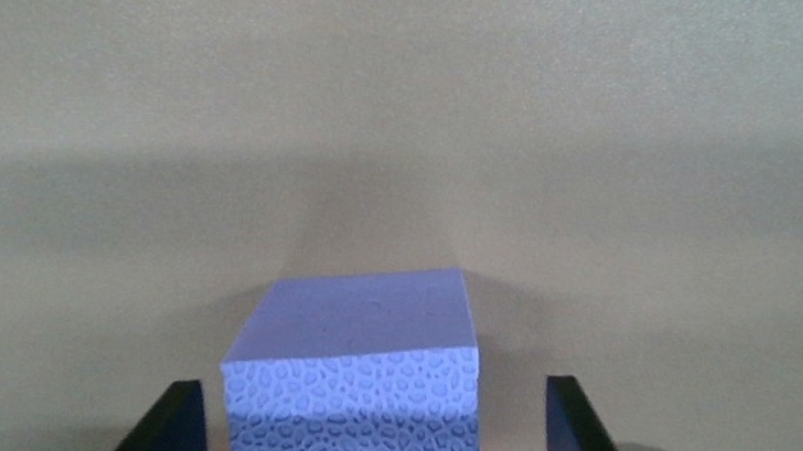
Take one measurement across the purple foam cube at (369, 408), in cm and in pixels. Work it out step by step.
Real size: about 5.5 cm
Opposite edges: (229, 417), (475, 402)
Apparent size = sqrt((475 - 229)^2 + (417 - 402)^2) = 246 px
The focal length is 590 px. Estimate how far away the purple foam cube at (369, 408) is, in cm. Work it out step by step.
Depth = focal length * real size / apparent size = 590 * 5.5 / 246 = 13.2 cm
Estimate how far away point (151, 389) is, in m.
0.196
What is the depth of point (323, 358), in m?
0.129
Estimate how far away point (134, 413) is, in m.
0.198
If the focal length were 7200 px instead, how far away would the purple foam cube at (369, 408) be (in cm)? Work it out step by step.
Depth = focal length * real size / apparent size = 7200 * 5.5 / 246 = 161.0 cm
